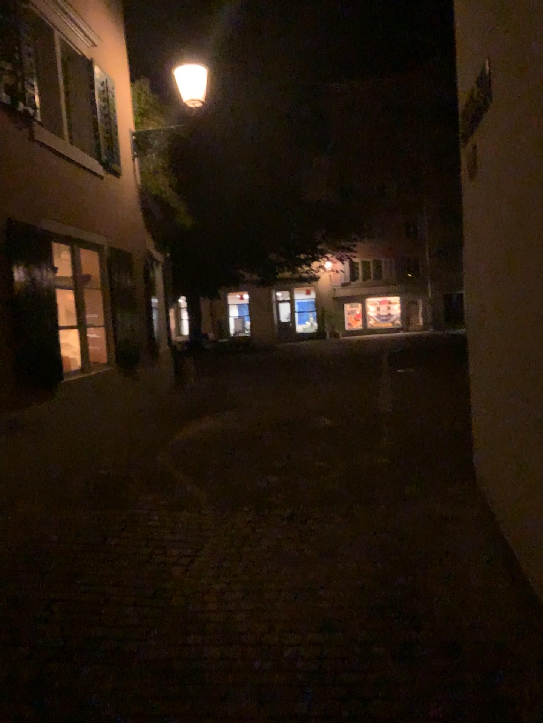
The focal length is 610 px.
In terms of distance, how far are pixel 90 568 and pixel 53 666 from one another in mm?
965

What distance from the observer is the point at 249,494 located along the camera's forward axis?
472cm

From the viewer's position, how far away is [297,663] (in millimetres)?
2508

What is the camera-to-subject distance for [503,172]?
8.87 ft

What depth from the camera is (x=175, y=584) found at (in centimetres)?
333

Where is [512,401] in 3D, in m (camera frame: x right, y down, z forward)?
(1.19, 0.23, 2.99)

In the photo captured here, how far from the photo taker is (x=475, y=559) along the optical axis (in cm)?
322

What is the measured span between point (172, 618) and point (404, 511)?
1.76m

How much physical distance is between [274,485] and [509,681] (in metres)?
2.76

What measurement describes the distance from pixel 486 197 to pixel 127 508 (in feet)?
10.6

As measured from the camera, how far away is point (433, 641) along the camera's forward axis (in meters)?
2.56

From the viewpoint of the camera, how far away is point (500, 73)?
255 centimetres

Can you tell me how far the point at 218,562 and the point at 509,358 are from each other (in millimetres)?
1995

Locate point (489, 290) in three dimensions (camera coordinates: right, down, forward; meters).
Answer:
(1.12, -0.32, 3.09)

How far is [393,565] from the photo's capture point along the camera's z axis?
3.27m

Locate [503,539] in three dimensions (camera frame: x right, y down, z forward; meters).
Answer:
(1.22, 0.97, 3.18)

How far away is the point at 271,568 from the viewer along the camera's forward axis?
134 inches
